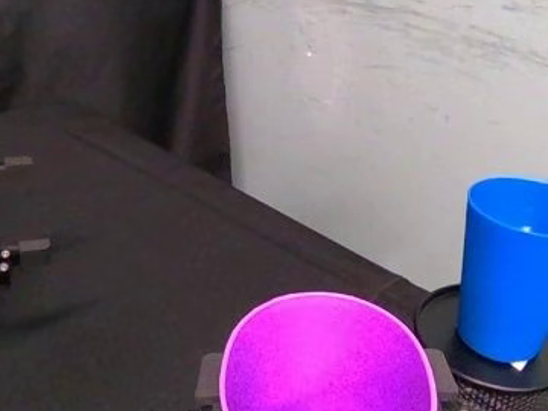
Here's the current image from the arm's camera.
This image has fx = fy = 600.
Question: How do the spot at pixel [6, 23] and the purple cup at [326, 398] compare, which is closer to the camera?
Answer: The purple cup at [326, 398] is in front.

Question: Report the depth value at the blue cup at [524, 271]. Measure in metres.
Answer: 0.275 m or so.

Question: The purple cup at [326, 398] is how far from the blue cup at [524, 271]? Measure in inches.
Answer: ~5.7 in

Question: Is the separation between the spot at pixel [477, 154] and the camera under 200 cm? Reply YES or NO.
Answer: YES.

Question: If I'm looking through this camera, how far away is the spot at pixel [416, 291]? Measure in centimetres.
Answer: Roughly 51.4 cm from the viewpoint.

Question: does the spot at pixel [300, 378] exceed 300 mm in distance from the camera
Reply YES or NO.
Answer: NO.

